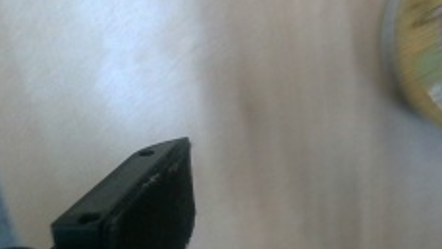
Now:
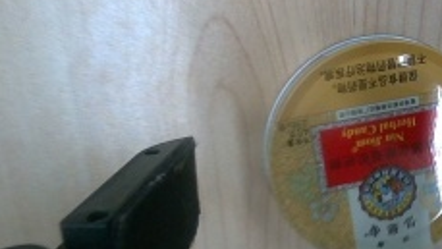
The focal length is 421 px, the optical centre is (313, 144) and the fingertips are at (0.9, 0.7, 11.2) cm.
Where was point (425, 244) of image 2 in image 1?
out of view
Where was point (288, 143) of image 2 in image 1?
[414, 25]
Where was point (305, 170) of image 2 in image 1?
[432, 51]
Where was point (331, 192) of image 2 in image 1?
out of view
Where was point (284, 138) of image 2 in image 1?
[410, 19]
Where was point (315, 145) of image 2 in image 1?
[440, 25]
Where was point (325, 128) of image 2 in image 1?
out of view
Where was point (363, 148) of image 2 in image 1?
out of view
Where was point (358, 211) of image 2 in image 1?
out of view
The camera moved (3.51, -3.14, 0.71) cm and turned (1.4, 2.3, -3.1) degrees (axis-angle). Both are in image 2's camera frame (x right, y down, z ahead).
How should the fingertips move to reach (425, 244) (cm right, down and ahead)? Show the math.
Match in image 1: out of view, so can't triangulate
Depth ≈ 13.6 cm
Right of the camera = (x - centre x) · depth / focal length = (425 - 313) · 13.6 / 421 = 3.6 cm
Down from the camera = (y - centre y) · depth / focal length = (244 - 144) · 13.6 / 421 = 3.2 cm
From the fingertips = (right, down, depth) - fingertips = (3.6, 3.2, 13.6) - (0.9, 0.7, 11.2) = (2.7, 2.5, 2.4) cm
Would closing now pinch that exact spot? no
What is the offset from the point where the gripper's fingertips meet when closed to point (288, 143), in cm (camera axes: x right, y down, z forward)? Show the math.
Match in image 1: (414, 25)
Lens distortion: small
With the camera's turn undone = (414, 25) rotated by (-1.4, -2.3, 3.1) degrees = (402, 42)
Disparity in x = 402 - 288 = 114 px
Pixels from centre = 402 - 313 = 89 px
Depth = (focal length · move right - pixels from centre · move ahead) / disparity = (421 · 3.51 - 89 · 0.71) / 114 = (1477.71 - 63.19) / 114 = 1414.52 / 114 = 12.4 cm
Right of the camera = (x - centre x) · depth / focal length = (288 - 313) · 12.4 / 421 = -0.7 cm
Down from the camera = (y - centre y) · depth / focal length = (143 - 144) · 12.4 / 421 = 0.0 cm
From the fingertips = (right, down, depth) - fingertips = (-0.7, 0.0, 12.4) - (0.9, 0.7, 11.2) = (-1.6, -0.7, 1.2) cm
Would closing now pinch that exact spot? maybe
